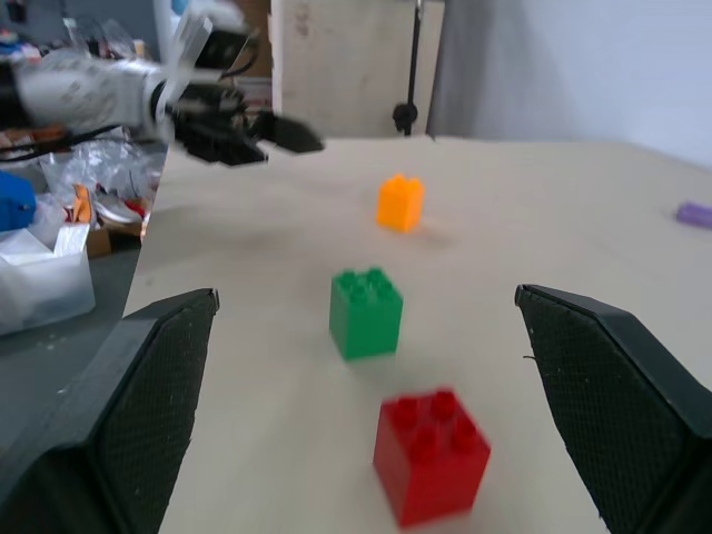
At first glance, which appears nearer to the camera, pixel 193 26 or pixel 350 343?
pixel 350 343

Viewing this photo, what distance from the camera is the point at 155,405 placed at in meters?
0.068

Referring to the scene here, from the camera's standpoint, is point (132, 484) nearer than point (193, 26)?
Yes

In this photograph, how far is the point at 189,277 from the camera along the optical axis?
0.314 m

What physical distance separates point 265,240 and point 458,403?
0.790ft

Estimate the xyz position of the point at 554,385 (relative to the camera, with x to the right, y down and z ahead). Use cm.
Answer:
(4.1, 2.4, 8.8)

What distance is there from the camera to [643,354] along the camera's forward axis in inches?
2.64

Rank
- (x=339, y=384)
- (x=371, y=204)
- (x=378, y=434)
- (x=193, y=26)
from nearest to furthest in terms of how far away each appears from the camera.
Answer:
(x=378, y=434)
(x=339, y=384)
(x=193, y=26)
(x=371, y=204)

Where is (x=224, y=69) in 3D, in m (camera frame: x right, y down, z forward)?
(-0.102, -0.161, 0.357)

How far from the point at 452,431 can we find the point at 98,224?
5.605ft

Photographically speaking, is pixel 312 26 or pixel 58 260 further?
pixel 58 260

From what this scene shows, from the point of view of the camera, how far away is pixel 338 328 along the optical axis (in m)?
0.248

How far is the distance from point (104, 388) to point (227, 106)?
34.5 cm

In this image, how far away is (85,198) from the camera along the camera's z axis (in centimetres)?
157.9

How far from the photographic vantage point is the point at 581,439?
0.253 ft

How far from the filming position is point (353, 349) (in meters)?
0.242

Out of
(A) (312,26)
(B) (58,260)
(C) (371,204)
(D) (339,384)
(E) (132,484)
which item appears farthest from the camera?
(B) (58,260)

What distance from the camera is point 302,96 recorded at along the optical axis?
1.016 metres

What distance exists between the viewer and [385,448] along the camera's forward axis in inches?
6.62

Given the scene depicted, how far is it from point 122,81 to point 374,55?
766mm

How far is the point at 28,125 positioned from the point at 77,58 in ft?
0.225

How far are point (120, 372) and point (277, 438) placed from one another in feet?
0.486

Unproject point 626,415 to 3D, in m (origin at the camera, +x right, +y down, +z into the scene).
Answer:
(0.042, 0.023, 0.066)
